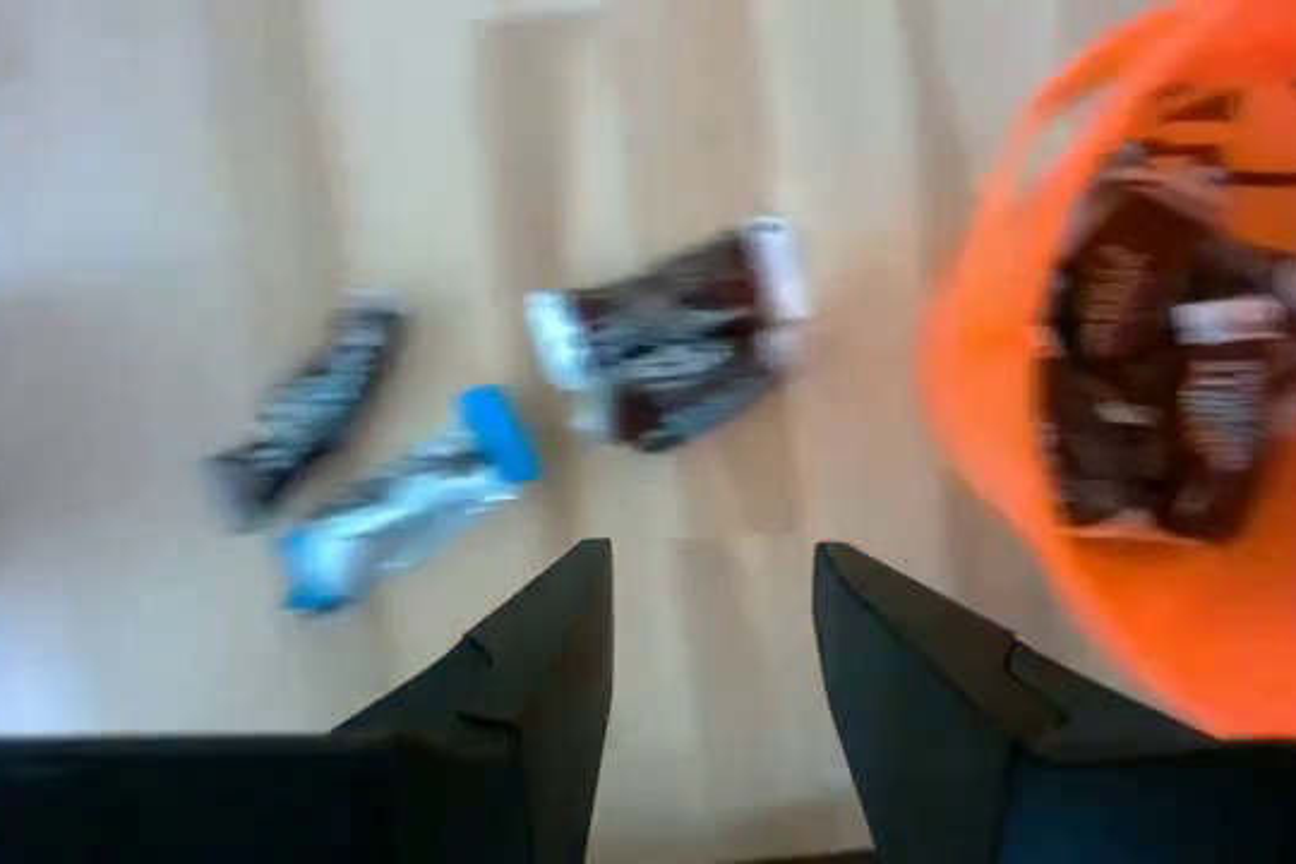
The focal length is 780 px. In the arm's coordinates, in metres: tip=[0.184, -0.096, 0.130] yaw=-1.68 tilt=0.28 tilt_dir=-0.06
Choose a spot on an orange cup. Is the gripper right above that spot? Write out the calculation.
Orange cup: at (1215, 363)
Where the gripper would land: (685, 471)
Gap right in the picture ≈ 0.130 m
Gap up in the picture ≈ 0.032 m
Picture right, in the arm's axes = (cos(yaw), sin(yaw)) = (cos(-1.68), sin(-1.68)) = (-0.109, -0.994)
Picture up, in the arm's axes = (-sin(yaw), cos(yaw)) = (0.994, -0.109)
Move = gap right × picture right + gap up × picture up = 0.130 × (-0.109, -0.994) + 0.032 × (0.994, -0.109) = (0.018, -0.133) m
Target = tip + move = (0.184, -0.096) + (0.018, -0.133) = (0.202, -0.229) m
Distance to move = √(0.018² + (-0.133)²) = 0.134 m
Lined up (within 0.02 m)? 0.134 ≥ 0.02, so no
